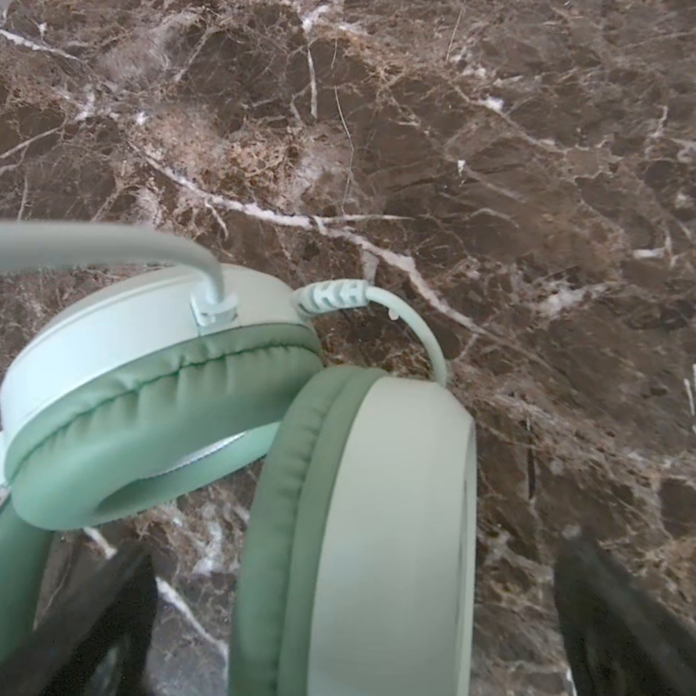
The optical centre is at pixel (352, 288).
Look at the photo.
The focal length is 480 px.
how far away is the mint headset from the gripper's fingertips in x, y and z? use centimetres and camera axes x right, y up, z forward, measuring from the fingertips.

-4.6, 3.0, 2.8

Report x, y, z in centimetres for the earcup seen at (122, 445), relative to the camera, with axes x right, y up, z forward.

-5.8, -3.5, 11.8

